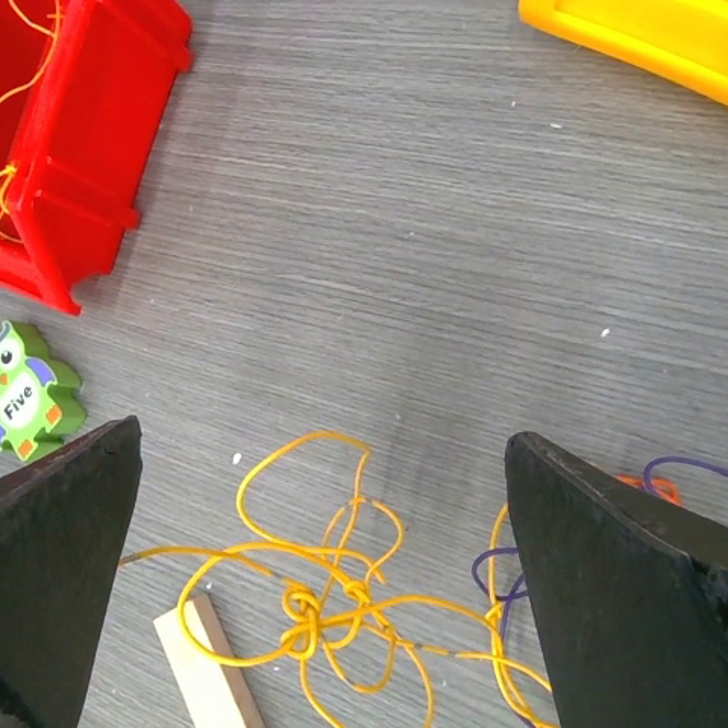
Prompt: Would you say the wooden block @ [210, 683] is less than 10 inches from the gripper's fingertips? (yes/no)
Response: Yes.

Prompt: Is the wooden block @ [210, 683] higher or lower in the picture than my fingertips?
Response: Lower.

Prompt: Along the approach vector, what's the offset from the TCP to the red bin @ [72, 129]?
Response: 18.7 centimetres.

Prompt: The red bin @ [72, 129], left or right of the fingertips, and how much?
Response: Left 11.5 centimetres.

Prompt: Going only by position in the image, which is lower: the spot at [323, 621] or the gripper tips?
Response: The spot at [323, 621].

